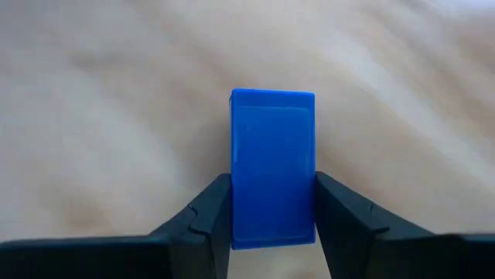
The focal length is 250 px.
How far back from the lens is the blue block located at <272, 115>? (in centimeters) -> 9.9 cm.
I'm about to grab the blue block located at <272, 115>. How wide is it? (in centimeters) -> 3.2 cm.
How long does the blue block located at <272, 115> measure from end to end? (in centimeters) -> 6.0 cm.
